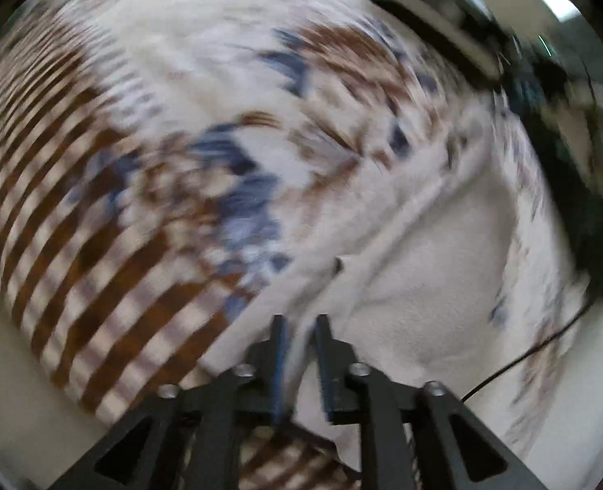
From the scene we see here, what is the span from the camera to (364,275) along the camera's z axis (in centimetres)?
16.0

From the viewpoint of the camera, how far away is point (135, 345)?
0.117 meters

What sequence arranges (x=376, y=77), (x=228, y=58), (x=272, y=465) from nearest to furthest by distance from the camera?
(x=272, y=465), (x=228, y=58), (x=376, y=77)

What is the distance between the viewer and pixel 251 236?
151 millimetres

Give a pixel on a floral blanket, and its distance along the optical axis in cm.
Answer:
[222,151], 15.2 cm

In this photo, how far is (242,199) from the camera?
0.152 m

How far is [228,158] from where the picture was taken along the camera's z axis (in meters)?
0.152

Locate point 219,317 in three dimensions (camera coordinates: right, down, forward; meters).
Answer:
(-0.049, 0.043, 0.137)

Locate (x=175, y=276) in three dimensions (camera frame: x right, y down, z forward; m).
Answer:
(-0.074, 0.018, 0.132)

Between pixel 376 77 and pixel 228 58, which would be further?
pixel 376 77

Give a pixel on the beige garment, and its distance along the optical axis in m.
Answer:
(438, 273), 0.181 m

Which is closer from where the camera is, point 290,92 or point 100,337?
point 100,337

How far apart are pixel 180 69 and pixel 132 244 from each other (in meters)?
0.146

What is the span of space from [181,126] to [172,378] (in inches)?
6.55

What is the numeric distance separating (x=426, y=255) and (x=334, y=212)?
85 mm

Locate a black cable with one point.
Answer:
[540,346]

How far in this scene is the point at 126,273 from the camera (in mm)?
122

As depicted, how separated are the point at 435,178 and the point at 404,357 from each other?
0.156m

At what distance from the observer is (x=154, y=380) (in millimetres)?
117

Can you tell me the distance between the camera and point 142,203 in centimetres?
13.0
